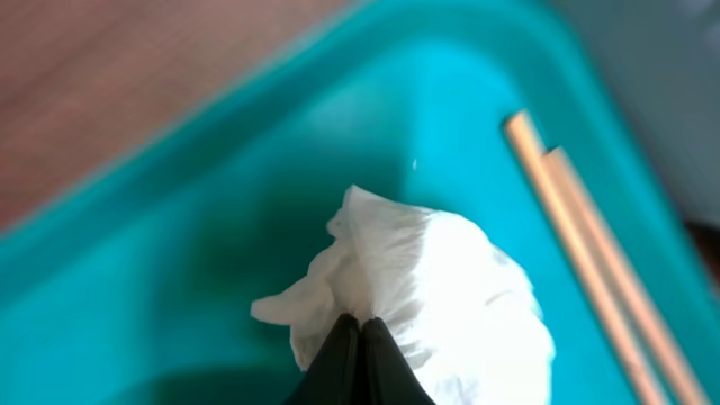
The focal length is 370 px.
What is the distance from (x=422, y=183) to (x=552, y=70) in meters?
0.052

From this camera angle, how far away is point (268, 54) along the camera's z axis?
11.8cm

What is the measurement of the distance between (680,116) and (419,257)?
8.5 cm

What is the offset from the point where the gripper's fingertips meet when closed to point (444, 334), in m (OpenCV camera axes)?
(0.025, 0.004, 0.009)

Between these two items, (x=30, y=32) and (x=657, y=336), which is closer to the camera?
(x=30, y=32)

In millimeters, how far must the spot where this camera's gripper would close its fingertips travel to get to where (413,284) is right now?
20

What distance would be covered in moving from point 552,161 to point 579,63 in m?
0.031

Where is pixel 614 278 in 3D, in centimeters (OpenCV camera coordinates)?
(9.0, 2.7, 12.9)

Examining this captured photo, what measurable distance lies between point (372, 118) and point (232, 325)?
8.4 centimetres

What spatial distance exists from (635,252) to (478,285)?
0.062 meters

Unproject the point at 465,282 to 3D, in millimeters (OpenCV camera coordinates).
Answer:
(31, 24, 109)

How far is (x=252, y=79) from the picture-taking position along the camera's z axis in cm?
11.8

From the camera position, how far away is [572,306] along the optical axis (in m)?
0.133

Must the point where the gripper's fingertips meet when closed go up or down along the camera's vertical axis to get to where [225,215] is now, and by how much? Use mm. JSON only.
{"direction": "up", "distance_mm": 30}

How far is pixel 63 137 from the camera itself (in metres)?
0.116

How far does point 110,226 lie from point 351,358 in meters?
0.093

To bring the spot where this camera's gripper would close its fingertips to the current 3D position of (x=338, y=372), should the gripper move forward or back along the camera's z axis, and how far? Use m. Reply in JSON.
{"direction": "back", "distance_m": 0.032}

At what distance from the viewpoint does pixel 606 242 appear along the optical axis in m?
0.126

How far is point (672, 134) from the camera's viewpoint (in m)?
0.108

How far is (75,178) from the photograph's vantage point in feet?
0.383

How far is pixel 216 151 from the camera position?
0.385ft

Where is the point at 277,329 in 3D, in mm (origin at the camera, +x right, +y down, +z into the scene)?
(-29, 43, 125)

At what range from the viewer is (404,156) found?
0.123 m
